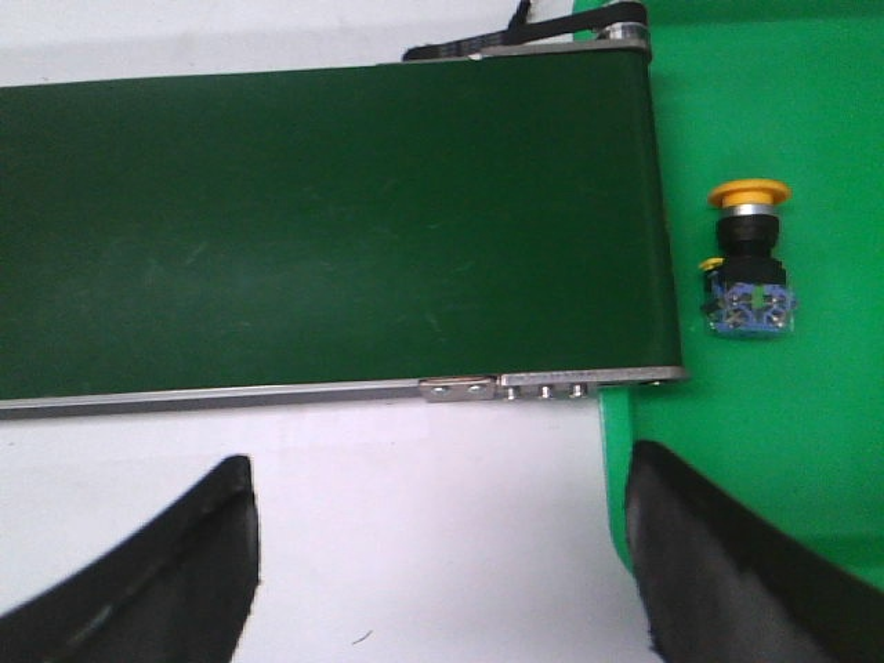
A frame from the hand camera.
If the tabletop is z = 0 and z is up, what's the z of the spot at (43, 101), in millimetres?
The spot at (43, 101) is 71 millimetres above the tabletop.

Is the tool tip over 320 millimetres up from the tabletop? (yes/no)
no

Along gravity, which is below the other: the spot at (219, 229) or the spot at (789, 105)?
Of the spot at (219, 229) and the spot at (789, 105), the spot at (789, 105) is lower.

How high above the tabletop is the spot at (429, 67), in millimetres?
Measured up from the tabletop, the spot at (429, 67) is at 71 millimetres.

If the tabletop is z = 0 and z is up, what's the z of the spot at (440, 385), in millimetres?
The spot at (440, 385) is 67 millimetres above the tabletop.

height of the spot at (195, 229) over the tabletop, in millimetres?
Measured up from the tabletop, the spot at (195, 229) is at 70 millimetres.

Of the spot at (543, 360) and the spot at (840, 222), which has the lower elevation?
The one that's lower is the spot at (840, 222).

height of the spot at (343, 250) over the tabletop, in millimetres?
Measured up from the tabletop, the spot at (343, 250) is at 69 millimetres.

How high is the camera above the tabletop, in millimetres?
The lens's height over the tabletop is 356 millimetres.

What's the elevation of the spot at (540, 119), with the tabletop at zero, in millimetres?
Relative to the tabletop, the height of the spot at (540, 119) is 70 millimetres.

